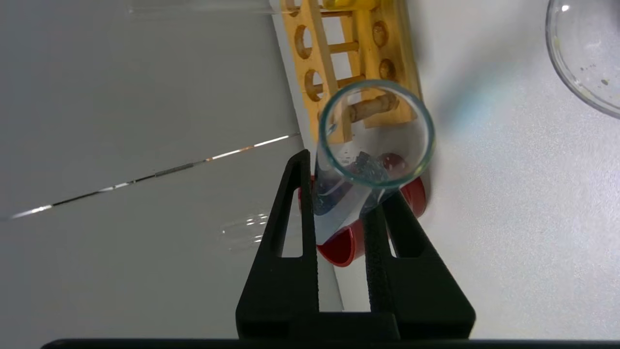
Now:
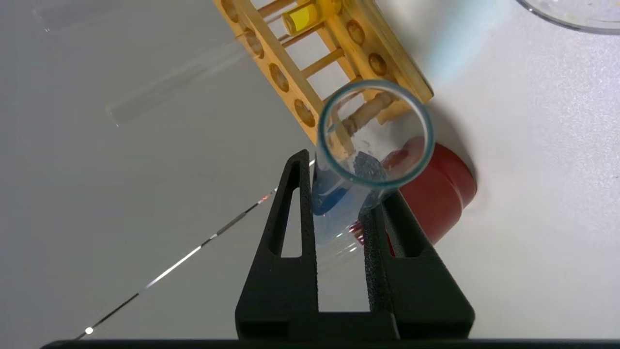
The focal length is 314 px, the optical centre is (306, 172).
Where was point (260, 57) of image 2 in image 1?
[292, 14]
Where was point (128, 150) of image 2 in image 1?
[84, 49]
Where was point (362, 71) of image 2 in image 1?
[368, 71]
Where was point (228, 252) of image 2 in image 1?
[160, 198]
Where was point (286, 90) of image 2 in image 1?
[303, 57]
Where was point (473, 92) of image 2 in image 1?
[460, 127]
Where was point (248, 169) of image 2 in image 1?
[210, 122]
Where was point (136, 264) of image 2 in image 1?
[48, 178]
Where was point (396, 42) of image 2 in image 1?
[412, 59]
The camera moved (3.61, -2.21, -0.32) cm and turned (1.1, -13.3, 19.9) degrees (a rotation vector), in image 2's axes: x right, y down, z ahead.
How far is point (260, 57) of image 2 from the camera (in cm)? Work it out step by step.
Same point in image 1: (292, 14)
Lens distortion: small
With the camera's turn undone = (292, 14) rotated by (-1.1, 13.3, -19.9) degrees = (312, 23)
Disparity in x = 312 − 260 = 52 px
Pixels from centre = 312 − 306 = 6 px
Depth = (focal length × move right − pixels from centre × move ahead) / disparity = (314 × 3.61 − 6 × (-0.32)) / 52 = (1133.54 − (-1.92)) / 52 = 1135.46 / 52 = 21.8 cm
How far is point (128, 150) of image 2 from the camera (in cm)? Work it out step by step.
Same point in image 1: (84, 49)
Lens distortion: small
With the camera's turn undone = (84, 49) rotated by (-1.1, 13.3, -19.9) degrees = (157, 131)
Disparity in x = 157 − 128 = 29 px
Pixels from centre = 157 − 306 = -149 px
Depth = (focal length × move right − pixels from centre × move ahead) / disparity = (314 × 3.61 − (-149) × (-0.32)) / 29 = (1133.54 − 47.68) / 29 = 1085.86 / 29 = 37.4 cm
